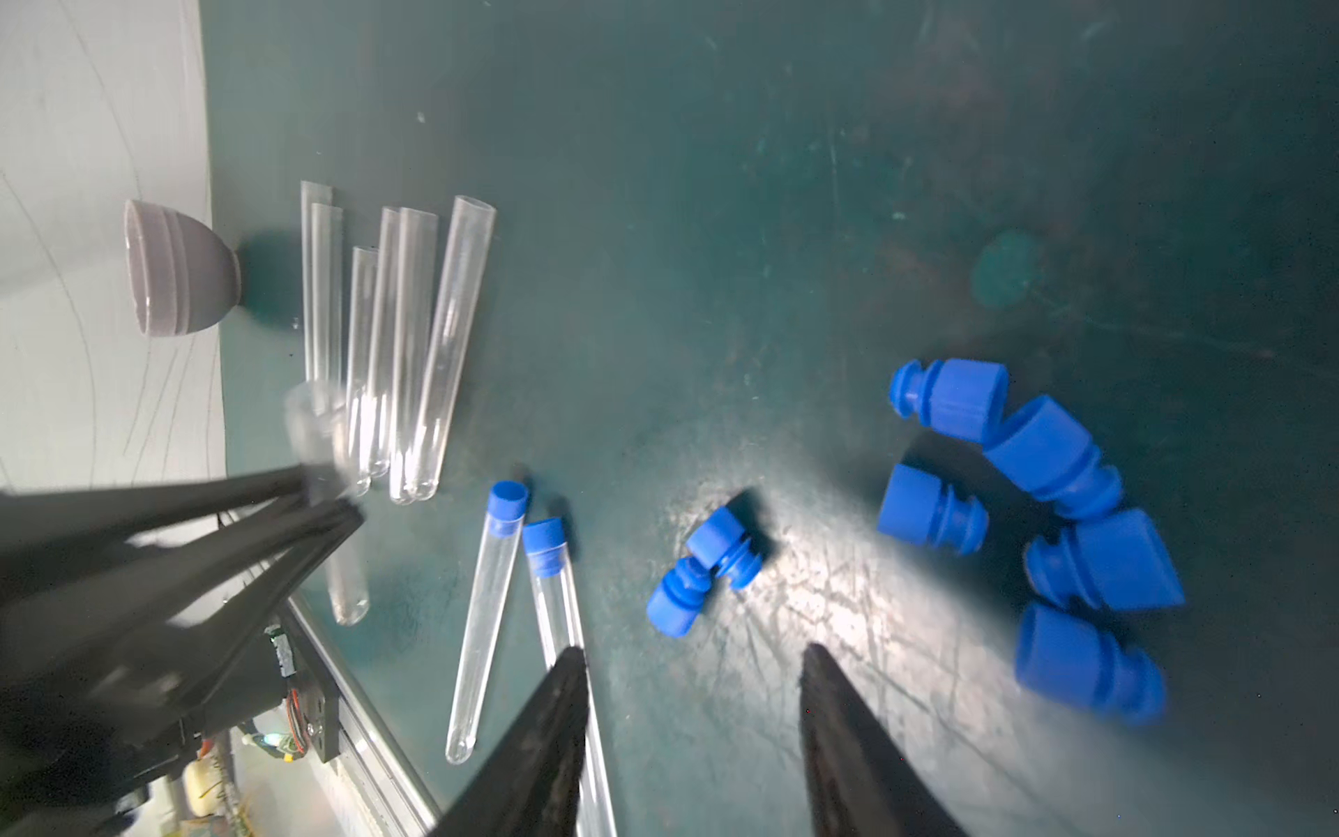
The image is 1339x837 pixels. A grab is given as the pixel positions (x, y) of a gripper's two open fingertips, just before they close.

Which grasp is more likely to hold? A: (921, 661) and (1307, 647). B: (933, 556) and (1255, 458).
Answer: A

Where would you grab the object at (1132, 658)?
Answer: [[916, 322], [1166, 737]]

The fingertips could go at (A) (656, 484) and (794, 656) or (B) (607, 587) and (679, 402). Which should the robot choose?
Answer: A

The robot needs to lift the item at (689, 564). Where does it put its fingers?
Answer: [[663, 654], [762, 469]]

